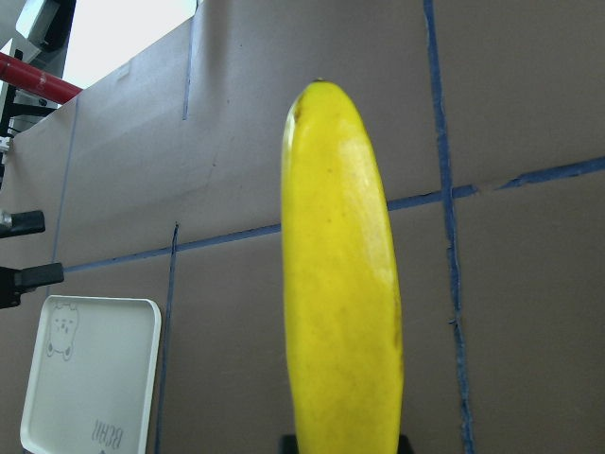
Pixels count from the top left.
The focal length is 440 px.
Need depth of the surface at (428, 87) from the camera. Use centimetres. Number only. 42.6
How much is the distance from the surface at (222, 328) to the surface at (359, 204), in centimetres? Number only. 43.7
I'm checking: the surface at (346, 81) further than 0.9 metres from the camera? nope
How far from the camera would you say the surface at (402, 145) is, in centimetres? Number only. 43.1
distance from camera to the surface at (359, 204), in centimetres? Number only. 13.1
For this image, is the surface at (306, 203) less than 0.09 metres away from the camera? nope
